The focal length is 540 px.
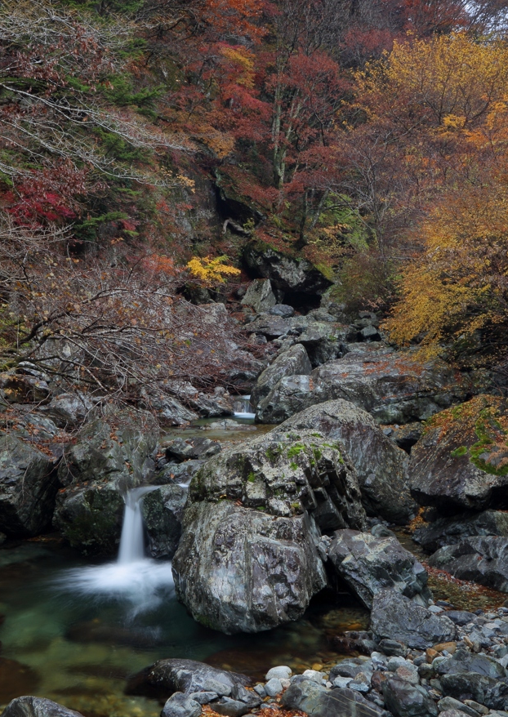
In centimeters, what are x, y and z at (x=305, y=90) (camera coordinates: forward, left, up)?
(2352, -219, 1148)

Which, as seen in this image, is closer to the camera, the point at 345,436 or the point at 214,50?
the point at 345,436

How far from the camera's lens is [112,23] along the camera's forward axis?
13049 mm

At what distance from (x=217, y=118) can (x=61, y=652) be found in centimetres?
2022

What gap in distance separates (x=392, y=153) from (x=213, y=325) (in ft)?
31.4

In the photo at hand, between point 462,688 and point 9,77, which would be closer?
point 462,688

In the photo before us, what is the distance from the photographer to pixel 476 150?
15.4 metres

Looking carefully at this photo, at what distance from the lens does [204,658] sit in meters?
5.34

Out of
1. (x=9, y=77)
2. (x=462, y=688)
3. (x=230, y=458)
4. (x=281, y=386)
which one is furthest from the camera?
(x=281, y=386)

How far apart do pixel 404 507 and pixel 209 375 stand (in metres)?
3.68

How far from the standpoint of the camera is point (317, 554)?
6276mm

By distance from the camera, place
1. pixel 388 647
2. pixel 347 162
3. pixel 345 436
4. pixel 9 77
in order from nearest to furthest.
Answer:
1. pixel 388 647
2. pixel 345 436
3. pixel 9 77
4. pixel 347 162

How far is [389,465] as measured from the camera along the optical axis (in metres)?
8.50

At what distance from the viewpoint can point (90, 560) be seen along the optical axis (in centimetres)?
786

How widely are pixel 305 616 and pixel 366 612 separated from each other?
687 millimetres

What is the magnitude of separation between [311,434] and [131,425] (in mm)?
3378

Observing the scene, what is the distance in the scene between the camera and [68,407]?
998 cm

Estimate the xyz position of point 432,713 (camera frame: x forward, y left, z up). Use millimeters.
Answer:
(4103, -1386, -2756)

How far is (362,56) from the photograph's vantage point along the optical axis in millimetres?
25998

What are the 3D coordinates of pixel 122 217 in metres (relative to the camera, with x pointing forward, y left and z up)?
(14.27, 3.42, 3.67)

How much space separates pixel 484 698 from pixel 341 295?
15014 millimetres

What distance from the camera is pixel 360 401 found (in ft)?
37.6

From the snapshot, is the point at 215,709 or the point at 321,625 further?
the point at 321,625
